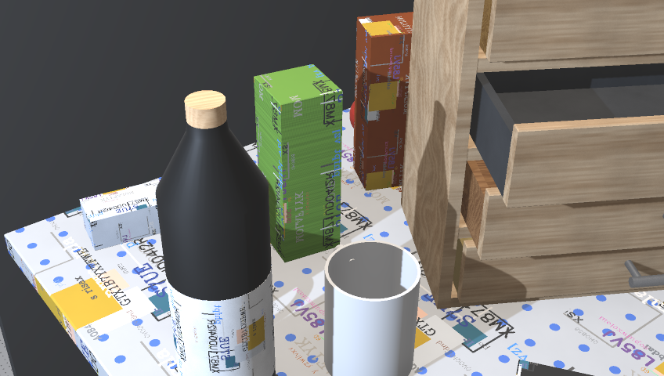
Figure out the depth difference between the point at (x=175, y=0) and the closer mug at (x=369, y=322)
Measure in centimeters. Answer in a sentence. The depth of the point at (x=175, y=0) exceeds that of the mug at (x=369, y=322) by 35.6 cm.
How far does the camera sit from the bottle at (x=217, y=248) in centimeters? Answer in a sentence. Along the camera's viewing axis, the bottle at (x=217, y=248) is 65.6 cm out.
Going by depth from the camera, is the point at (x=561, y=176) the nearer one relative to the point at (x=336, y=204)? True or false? true
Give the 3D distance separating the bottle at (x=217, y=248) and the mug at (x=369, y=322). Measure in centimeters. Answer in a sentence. Between the bottle at (x=217, y=248) and the mug at (x=369, y=322), the distance is 17.7 cm.
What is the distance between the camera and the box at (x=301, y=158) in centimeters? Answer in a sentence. The box at (x=301, y=158) is at a depth of 90.5 cm.
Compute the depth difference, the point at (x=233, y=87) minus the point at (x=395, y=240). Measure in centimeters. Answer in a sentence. The additional distance from the camera to the point at (x=233, y=87), beyond the point at (x=395, y=240), is 23.6 cm.
